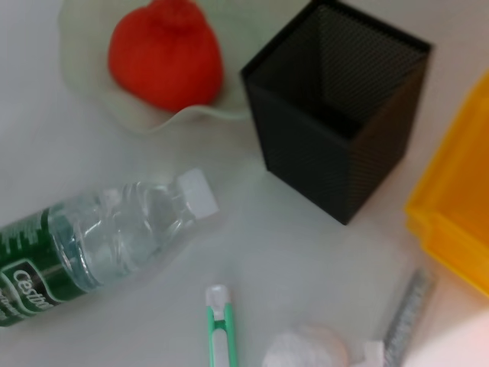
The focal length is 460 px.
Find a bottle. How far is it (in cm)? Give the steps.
Pixel: (72, 248)
Endpoints: (79, 195), (115, 281)
Span in pixels = sqrt((115 - 79)**2 + (281 - 195)**2) = 93 px
Real span ~ 5.9 cm
Depth = focal length * real span / span in pixels = 460 * 5.9 / 93 = 29.2 cm
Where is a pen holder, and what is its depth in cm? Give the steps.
Pixel: (333, 86)
Endpoints: (277, 175), (386, 24)
Span in pixels = sqrt((386 - 277)**2 + (175 - 24)**2) = 186 px
Real span ~ 12.1 cm
Depth = focal length * real span / span in pixels = 460 * 12.1 / 186 = 29.9 cm
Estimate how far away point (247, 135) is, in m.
0.360
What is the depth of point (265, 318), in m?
0.290
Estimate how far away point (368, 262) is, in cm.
29.8
